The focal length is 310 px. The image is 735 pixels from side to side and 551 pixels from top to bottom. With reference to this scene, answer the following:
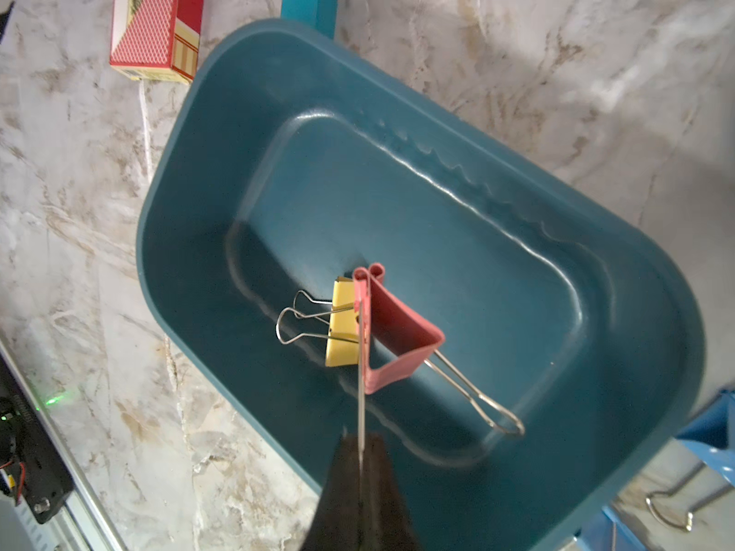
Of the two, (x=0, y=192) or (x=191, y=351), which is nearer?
(x=191, y=351)

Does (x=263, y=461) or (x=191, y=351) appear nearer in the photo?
(x=191, y=351)

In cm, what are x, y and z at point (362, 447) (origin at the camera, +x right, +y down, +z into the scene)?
(-0.1, 4.4, 8.5)

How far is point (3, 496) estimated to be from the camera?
0.360 metres

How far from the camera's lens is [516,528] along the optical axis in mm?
134

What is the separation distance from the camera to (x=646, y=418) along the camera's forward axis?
11.3cm

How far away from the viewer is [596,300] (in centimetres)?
15.6

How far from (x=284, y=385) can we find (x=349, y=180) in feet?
0.417

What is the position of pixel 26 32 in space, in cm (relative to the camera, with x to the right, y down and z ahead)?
(-33.4, -22.2, 29.5)

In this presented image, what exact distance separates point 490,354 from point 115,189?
0.331 m

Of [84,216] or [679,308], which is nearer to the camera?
[679,308]

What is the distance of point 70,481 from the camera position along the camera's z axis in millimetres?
318

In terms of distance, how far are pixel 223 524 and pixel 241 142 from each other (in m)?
0.286

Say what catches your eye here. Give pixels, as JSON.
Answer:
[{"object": "pink binder clip", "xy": [398, 329]}]

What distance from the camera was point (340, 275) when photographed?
205 mm

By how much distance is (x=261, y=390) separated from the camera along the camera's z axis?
0.180 meters

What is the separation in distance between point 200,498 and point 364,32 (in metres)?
0.360

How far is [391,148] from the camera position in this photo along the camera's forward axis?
18.7cm
